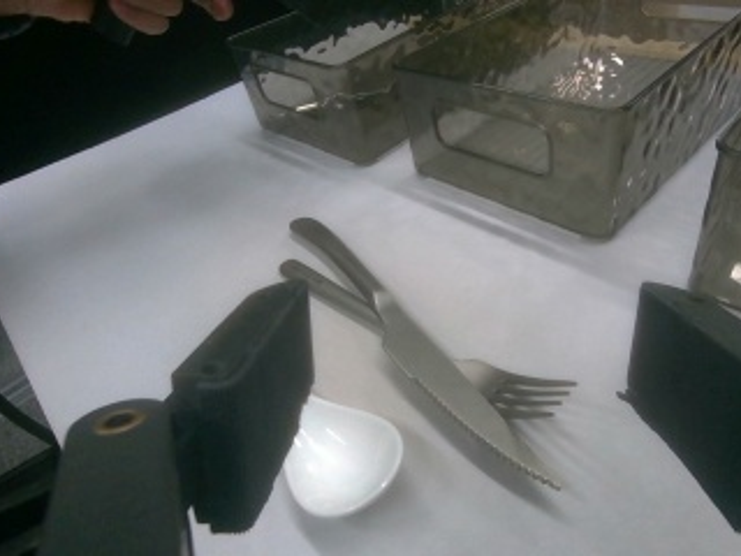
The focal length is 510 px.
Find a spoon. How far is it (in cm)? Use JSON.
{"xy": [346, 452], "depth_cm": 20.5}
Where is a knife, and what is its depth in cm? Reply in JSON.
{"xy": [424, 364], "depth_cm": 22.2}
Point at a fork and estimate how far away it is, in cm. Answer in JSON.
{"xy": [519, 394], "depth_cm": 21.2}
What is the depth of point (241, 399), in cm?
6.7
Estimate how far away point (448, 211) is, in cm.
31.8
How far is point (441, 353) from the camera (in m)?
0.228
